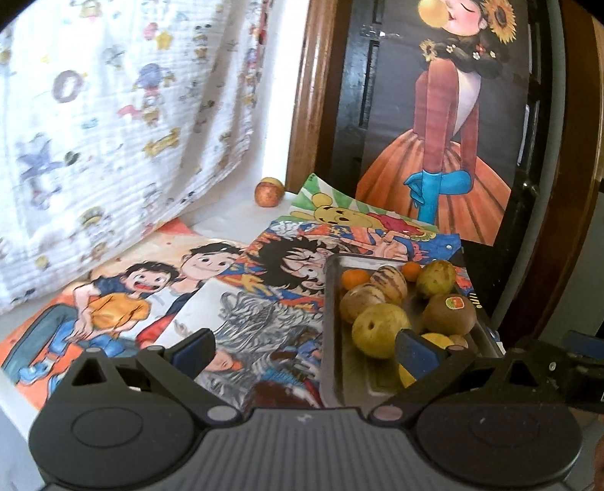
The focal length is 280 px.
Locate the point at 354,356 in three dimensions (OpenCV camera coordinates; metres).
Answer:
(0.050, 0.105, 0.252)

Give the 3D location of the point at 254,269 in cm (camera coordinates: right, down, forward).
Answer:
(-6.6, 3.3, 38.6)

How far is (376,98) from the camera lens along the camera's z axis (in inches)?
32.22

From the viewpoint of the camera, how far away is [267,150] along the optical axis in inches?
29.13

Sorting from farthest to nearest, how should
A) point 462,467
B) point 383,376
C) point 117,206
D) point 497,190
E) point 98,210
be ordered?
1. point 497,190
2. point 117,206
3. point 98,210
4. point 383,376
5. point 462,467

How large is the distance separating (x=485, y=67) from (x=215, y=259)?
1.058 m

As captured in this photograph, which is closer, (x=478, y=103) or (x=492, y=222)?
(x=478, y=103)

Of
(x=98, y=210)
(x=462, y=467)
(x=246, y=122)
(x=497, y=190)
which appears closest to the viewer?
(x=462, y=467)

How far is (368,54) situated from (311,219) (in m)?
0.624

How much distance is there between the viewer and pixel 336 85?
0.814 metres

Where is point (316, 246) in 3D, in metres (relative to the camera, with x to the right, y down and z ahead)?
(0.025, 0.001, 0.495)

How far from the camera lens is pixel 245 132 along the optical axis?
1.835ft

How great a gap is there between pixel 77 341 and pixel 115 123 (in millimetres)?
235

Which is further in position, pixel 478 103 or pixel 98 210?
pixel 478 103

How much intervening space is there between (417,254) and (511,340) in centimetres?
77.6

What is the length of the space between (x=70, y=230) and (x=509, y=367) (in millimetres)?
352

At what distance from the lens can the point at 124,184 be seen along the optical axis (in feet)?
0.949

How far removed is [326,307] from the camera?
30.7 centimetres

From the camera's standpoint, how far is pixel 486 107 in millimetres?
754

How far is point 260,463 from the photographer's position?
4.1 cm

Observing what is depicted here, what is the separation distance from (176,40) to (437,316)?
18.72 inches

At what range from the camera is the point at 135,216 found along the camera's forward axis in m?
0.326

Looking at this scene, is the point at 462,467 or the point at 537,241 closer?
the point at 462,467
